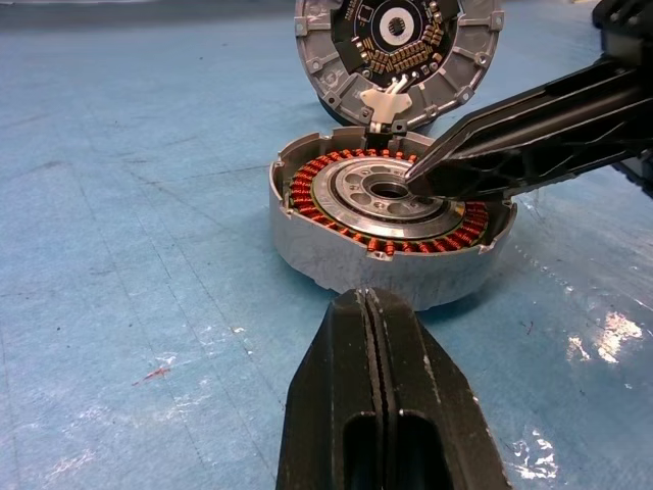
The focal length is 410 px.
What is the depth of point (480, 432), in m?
0.060
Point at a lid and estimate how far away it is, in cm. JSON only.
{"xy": [391, 65], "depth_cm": 18.1}
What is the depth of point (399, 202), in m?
0.148
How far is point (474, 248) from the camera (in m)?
0.124
